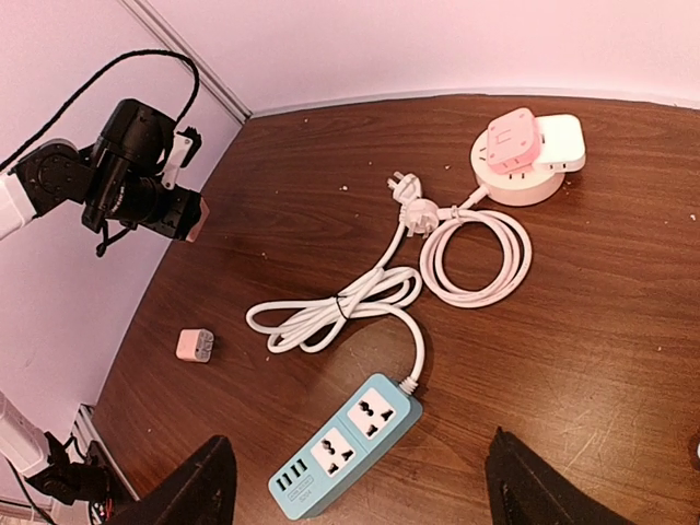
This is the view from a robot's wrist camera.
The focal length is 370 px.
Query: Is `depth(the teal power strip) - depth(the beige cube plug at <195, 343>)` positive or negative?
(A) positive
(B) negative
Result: B
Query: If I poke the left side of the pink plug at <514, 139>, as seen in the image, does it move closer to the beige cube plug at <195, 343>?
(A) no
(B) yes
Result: A
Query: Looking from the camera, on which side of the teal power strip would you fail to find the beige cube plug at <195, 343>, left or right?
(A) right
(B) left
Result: A
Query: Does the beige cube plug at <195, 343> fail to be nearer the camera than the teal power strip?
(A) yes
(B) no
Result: A
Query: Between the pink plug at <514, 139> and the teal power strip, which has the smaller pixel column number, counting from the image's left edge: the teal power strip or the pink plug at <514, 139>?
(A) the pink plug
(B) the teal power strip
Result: B
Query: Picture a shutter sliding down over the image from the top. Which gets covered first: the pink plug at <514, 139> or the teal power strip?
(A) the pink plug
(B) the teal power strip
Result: A
